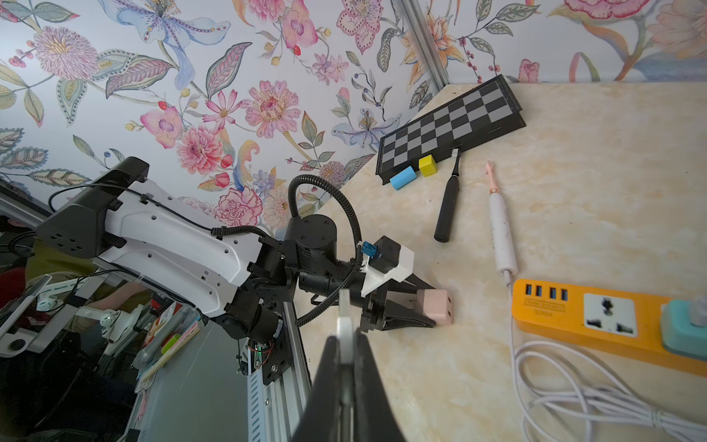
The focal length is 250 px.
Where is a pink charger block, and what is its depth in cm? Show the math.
Position in the image: (436, 308)
Edge pixels: (417, 307), (452, 307)
Apparent size = 452 - 417 = 35 px
Actual size ≈ 4.7 cm
Distance = focal length * actual size / apparent size = 250 * 4.7 / 35 = 33.6 cm
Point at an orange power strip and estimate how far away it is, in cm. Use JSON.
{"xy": [596, 309], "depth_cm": 24.4}
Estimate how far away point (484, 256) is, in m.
0.37
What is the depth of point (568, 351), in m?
0.26
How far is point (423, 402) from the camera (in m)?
0.31
